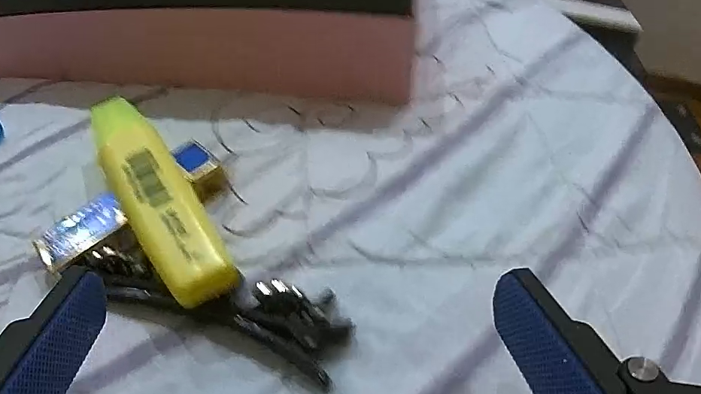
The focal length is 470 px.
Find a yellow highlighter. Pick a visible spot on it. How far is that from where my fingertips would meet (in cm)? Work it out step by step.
Where the fingertips would meet: at (300, 268), depth ≈ 12.9 cm
Yellow highlighter: at (178, 237), depth ≈ 13.4 cm
Forward = object depth − fingertip depth = 13.4 − 12.9 = 0.5 cm
Right of the fingertips ≈ -3.6 cm
Down from the fingertips ≈ -0.7 cm
Distance = √(forward² + right² + down²) = √(0.5² + (-3.6)² + (-0.7)²) = 3.7 cm
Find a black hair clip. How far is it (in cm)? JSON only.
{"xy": [295, 326], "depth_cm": 12.6}
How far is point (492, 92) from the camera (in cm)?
21.3
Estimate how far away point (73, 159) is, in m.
0.196
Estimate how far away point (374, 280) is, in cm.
14.5
